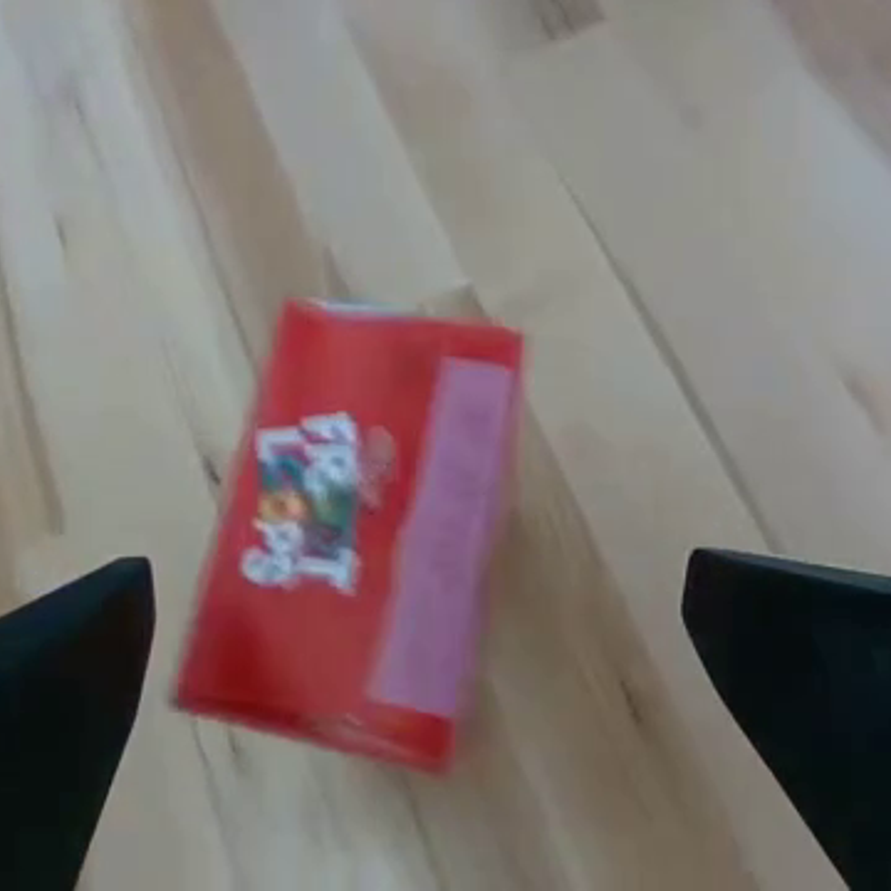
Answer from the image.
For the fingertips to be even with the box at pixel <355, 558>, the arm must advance 0.6 in.
